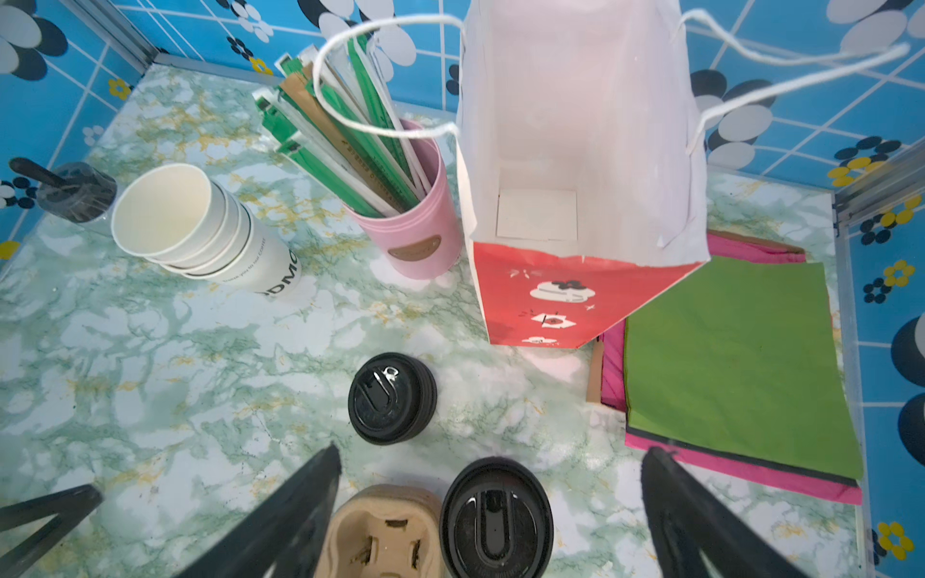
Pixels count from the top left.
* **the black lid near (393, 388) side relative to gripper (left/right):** left
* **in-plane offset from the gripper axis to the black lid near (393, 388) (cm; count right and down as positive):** -9.6, 16.0
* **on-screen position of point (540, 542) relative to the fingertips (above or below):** below
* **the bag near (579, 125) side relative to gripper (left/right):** right
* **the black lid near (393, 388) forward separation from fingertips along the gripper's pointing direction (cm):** 19.4
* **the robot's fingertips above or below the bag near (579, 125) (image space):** below
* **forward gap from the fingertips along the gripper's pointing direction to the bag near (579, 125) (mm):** 322
